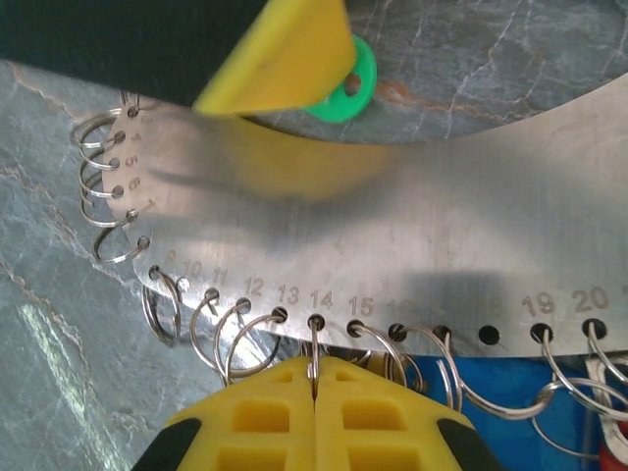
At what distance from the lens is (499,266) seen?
0.09 metres

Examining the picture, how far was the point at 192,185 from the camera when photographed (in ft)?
0.39

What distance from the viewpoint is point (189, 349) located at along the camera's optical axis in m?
0.11

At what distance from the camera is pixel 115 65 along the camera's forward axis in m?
0.06

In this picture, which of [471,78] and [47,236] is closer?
[471,78]

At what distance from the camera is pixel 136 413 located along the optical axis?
0.372 ft

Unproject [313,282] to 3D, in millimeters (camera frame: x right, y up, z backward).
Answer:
(-1, -13, -102)

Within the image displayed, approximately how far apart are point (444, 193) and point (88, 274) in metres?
0.12

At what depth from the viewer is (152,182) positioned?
122mm

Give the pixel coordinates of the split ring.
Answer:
[314,339]

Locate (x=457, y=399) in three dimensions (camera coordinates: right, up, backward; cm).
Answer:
(3.3, -3.9, -8.9)

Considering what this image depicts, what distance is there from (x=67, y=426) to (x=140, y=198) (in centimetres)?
7.6

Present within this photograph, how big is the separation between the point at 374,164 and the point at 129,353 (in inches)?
3.68

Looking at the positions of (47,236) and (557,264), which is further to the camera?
(47,236)

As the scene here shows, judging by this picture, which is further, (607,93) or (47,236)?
(47,236)

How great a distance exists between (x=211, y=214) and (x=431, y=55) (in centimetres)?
7.6

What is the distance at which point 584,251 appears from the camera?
0.08 m

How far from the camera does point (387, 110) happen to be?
0.10 m
